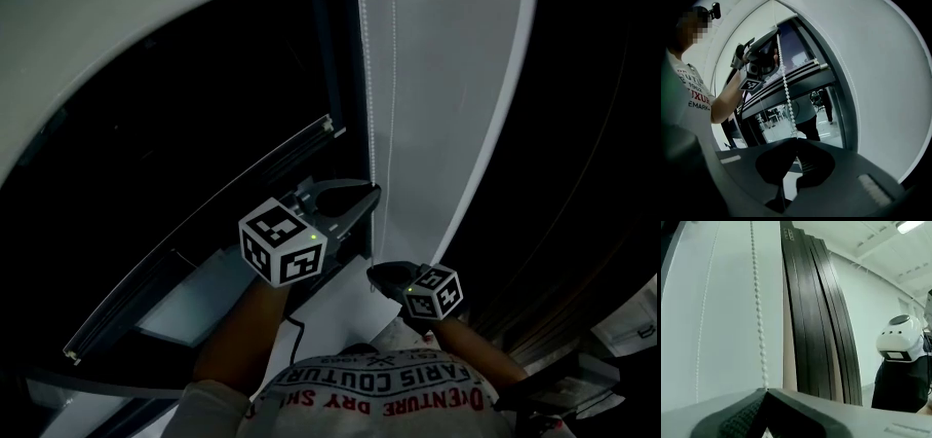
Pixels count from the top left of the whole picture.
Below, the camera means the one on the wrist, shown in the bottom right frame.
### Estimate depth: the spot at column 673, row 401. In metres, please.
Estimated at 0.147 m.

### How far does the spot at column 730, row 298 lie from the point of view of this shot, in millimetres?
The depth is 224 mm.

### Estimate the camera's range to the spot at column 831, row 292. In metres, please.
0.624 m from the camera.

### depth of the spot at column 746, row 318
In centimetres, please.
About 23.4 cm from the camera.

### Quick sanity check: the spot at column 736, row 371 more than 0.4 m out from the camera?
No.

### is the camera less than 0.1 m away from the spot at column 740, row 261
No.

